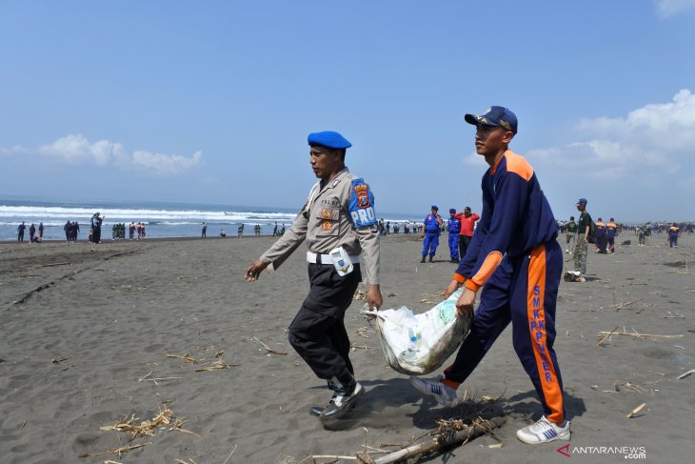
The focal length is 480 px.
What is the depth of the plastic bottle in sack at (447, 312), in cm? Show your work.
Edges: (446, 300), (446, 324)
Physical size ≈ 16.0 cm
Size in pixels = 324 − 300 = 24 px
Depth = focal length × physical size / size in pixels = 480 × 16.0 / 24 = 320.0 cm
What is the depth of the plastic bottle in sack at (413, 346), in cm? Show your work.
Edges: (415, 330), (406, 361)
Physical size ≈ 21.4 cm
Size in pixels = √((415 − 406)² + (361 − 330)²) = 32 px
Depth = focal length × physical size / size in pixels = 480 × 21.4 / 32 = 321.0 cm
